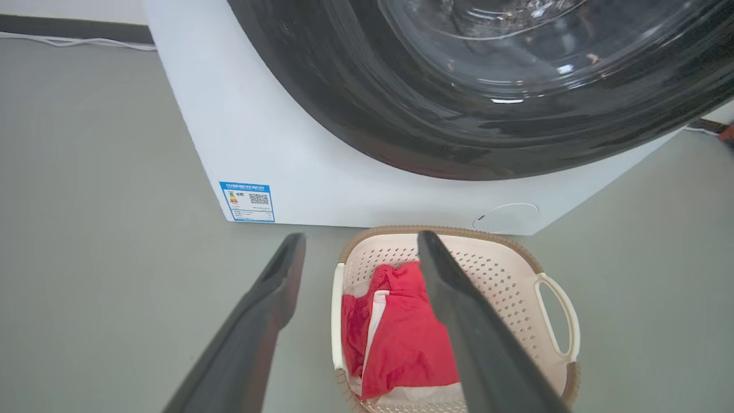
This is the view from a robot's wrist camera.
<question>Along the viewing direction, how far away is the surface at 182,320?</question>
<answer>approximately 39.3 cm</answer>
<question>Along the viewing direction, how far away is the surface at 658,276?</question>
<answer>approximately 65.6 cm</answer>
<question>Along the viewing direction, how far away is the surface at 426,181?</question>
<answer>approximately 41.9 cm</answer>
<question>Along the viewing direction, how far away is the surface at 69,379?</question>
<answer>approximately 32.7 cm</answer>
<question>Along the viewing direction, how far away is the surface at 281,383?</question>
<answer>approximately 37.3 cm</answer>
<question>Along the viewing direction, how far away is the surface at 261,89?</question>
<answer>approximately 28.6 cm</answer>
